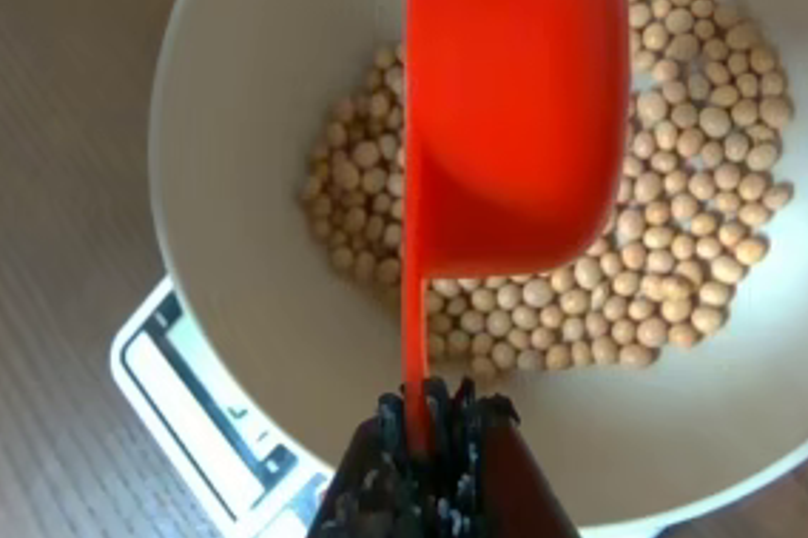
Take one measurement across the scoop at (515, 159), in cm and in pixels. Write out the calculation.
Physical size ≈ 2.8 cm
Edge pixels: (409, 157), (620, 161)
Apparent size = √((620 − 409)² + (161 − 157)²) = 211 px
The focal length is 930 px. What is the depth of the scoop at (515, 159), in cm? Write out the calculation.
Distance from the camera = focal length × physical size / apparent size = 930 × 2.8 / 211 = 12.3 cm
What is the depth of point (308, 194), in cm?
24.4
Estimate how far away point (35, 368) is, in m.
0.33
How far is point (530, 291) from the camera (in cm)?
23.5
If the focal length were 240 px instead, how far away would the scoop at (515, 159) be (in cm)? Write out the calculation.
Distance from the camera = focal length × physical size / apparent size = 240 × 2.8 / 211 = 3.2 cm
